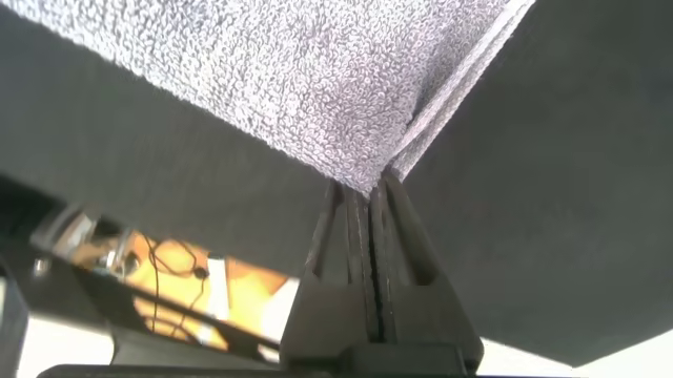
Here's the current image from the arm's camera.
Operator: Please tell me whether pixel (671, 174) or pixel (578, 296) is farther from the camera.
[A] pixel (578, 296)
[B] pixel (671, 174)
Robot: A
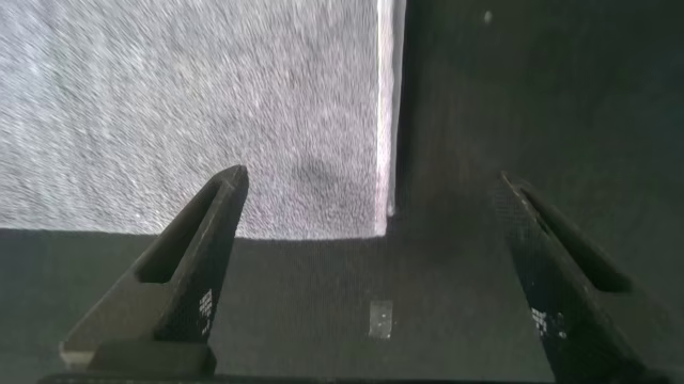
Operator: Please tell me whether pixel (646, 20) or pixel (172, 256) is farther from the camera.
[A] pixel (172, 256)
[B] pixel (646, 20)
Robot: B
